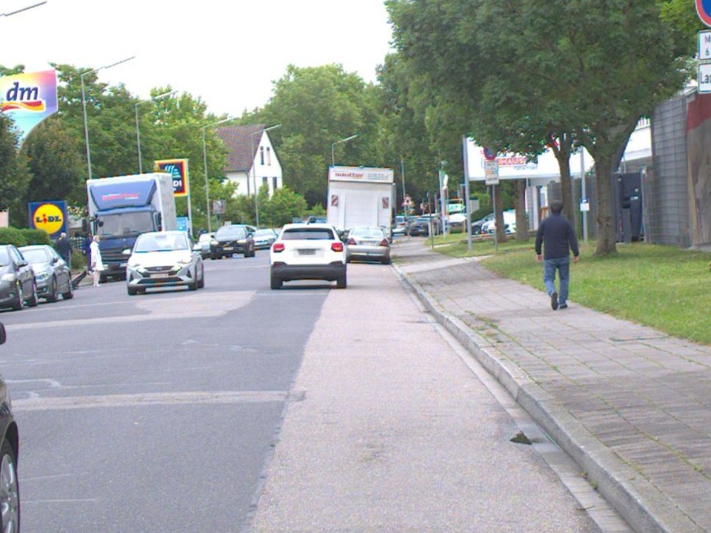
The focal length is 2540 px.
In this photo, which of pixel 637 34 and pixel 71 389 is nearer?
pixel 71 389

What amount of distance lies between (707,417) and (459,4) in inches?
1674

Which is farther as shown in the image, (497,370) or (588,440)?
(497,370)

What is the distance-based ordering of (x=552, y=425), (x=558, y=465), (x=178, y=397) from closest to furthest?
(x=558, y=465)
(x=552, y=425)
(x=178, y=397)

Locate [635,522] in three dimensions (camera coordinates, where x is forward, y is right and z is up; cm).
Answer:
(1303, 144, -131)

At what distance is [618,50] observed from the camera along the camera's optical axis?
57.5 metres

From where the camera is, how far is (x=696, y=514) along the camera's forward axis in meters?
12.0

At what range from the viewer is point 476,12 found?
58574 mm

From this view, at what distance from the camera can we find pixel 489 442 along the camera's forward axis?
1780 cm

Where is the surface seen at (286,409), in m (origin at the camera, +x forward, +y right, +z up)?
(20.55, -0.55, -1.15)

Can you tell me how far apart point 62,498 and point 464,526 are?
105 inches

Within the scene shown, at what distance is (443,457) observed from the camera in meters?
16.5

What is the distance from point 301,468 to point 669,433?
2.45m

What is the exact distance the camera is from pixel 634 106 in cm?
6263

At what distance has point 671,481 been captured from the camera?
13457 millimetres

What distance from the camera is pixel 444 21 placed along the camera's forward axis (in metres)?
59.5

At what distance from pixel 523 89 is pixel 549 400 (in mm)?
37989

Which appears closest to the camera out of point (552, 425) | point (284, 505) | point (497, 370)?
point (284, 505)

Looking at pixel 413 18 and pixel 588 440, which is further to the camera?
pixel 413 18

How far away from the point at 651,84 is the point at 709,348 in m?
35.2

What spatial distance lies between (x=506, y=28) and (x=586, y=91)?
2.78 metres

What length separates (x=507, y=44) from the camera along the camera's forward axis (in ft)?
190

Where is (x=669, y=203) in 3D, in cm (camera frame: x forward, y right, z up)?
(7639, 946, 187)
